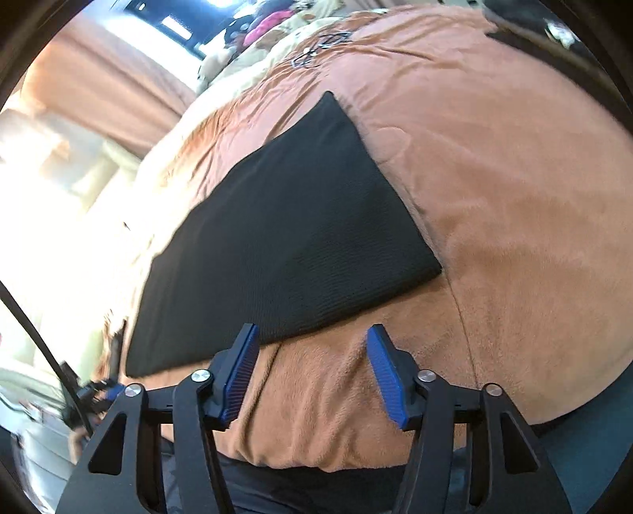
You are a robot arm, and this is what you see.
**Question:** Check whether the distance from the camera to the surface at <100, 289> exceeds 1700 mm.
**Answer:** no

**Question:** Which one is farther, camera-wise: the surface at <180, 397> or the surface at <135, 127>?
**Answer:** Of the pair the surface at <180, 397> and the surface at <135, 127>, the one farther out is the surface at <135, 127>.

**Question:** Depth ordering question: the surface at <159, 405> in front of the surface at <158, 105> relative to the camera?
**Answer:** yes

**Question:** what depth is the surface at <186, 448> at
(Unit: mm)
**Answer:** The surface at <186, 448> appears at a camera distance of 49 mm.

